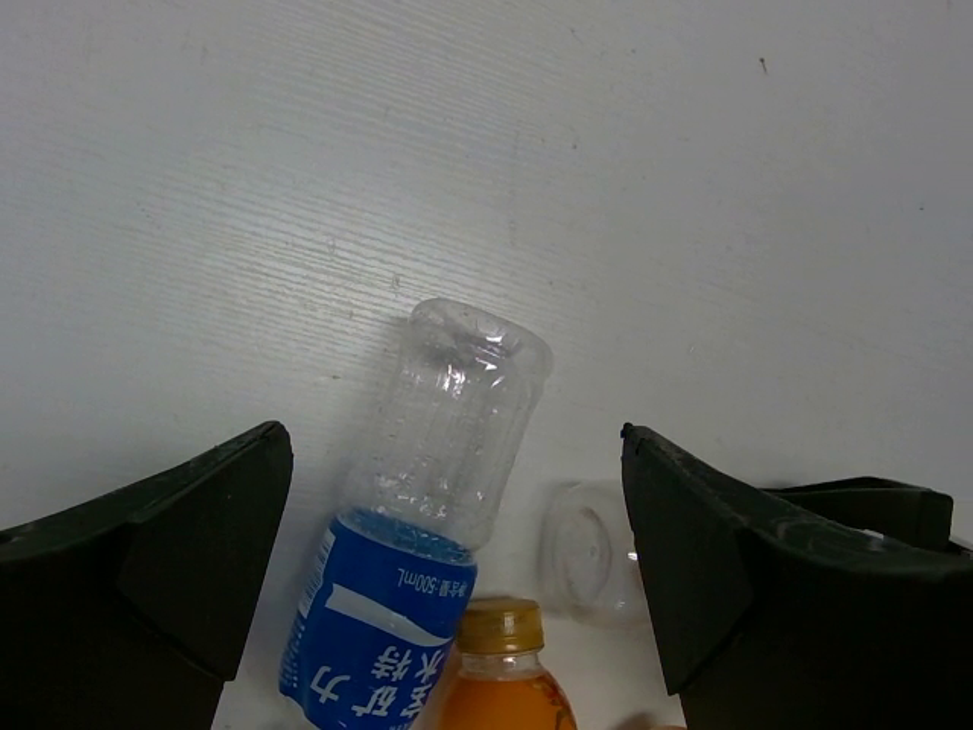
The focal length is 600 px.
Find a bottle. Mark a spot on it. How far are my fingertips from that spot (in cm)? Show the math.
Where the fingertips would meet: at (453, 438), depth ≈ 14.9 cm
Bottle: at (389, 586), depth ≈ 21.2 cm
Forward = object depth - fingertip depth = 21.2 - 14.9 = 6.3 cm
Right of the fingertips ≈ -2.5 cm
Down from the fingertips ≈ 6.0 cm
Total distance = √(forward² + right² + down²) = √(6.3² + (-2.5)² + 6.0²) = 9.1 cm
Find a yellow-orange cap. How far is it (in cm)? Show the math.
Pixel: (497, 624)
Edges: (500, 598), (500, 653)
Size in the image = 653 - 598 = 55 px
Real size ≈ 2.4 cm
Distance = focal length × real size / size in the image = 600 × 2.4 / 55 = 26.2 cm
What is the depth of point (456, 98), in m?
0.29
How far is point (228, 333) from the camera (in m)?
0.25
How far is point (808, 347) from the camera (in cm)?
35.6
